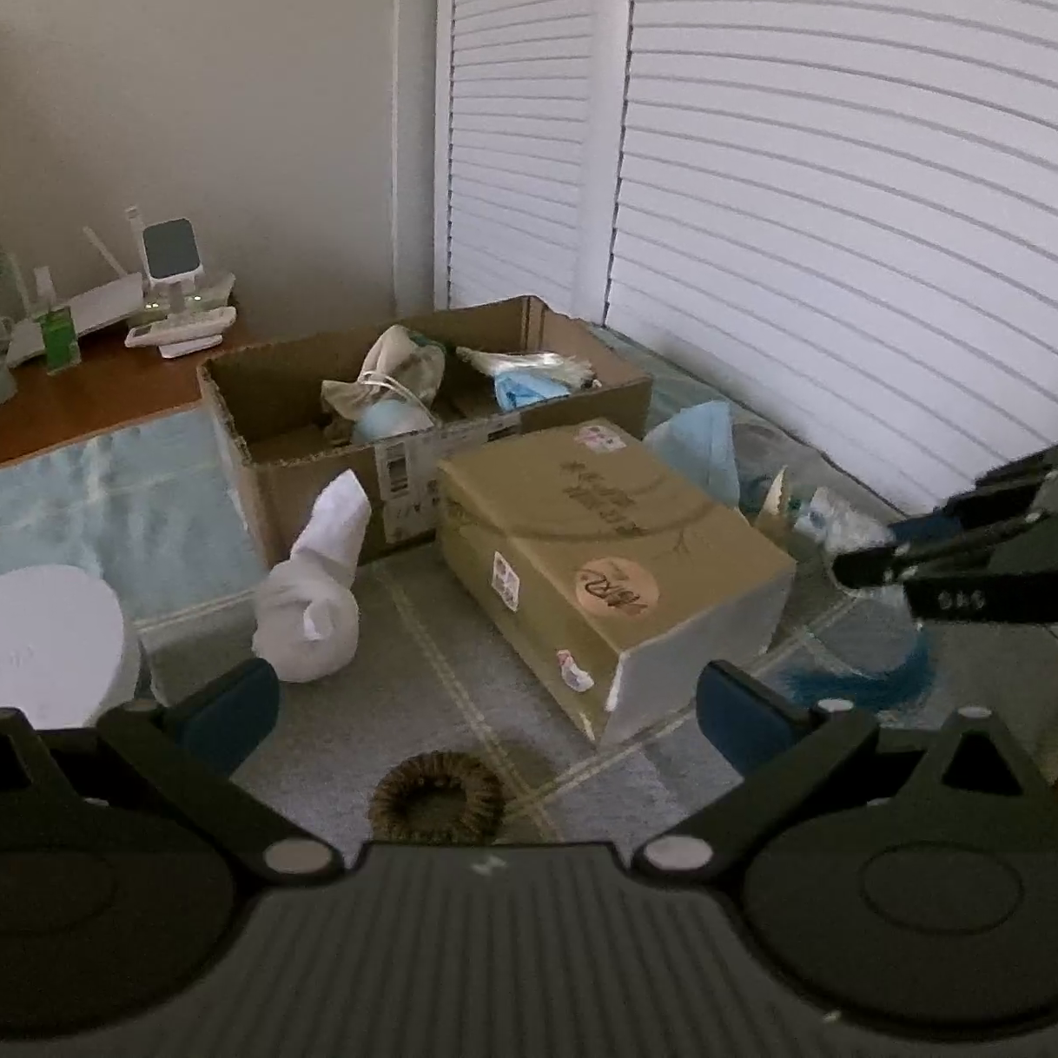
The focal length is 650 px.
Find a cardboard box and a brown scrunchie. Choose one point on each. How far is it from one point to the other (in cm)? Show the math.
Cardboard box: pixel (608, 570), depth ≈ 22.7 cm
Brown scrunchie: pixel (425, 773), depth ≈ 21.4 cm
Gap across the image ≈ 9.6 cm
Depth gap = 22.7 - 21.4 = 1.3 cm
Total distance = sqrt(gap across the image^2 + depth gap^2) = sqrt(9.6^2 + 1.3^2) = 9.7 cm
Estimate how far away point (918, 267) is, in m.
0.316
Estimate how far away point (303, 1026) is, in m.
0.036
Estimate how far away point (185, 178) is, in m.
0.768
